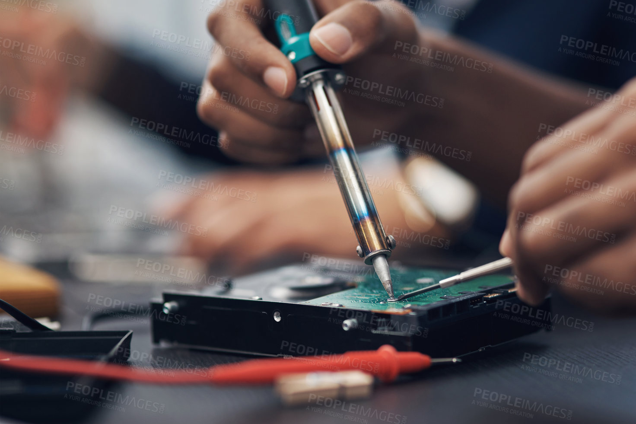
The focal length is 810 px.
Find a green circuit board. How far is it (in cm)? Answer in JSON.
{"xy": [405, 285], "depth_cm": 32.5}
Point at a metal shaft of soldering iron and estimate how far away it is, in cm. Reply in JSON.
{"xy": [351, 180], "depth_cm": 32.8}
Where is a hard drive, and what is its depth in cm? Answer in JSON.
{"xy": [346, 312], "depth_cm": 28.4}
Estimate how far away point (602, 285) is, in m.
0.308
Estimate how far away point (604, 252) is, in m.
0.310
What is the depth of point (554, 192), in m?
0.317
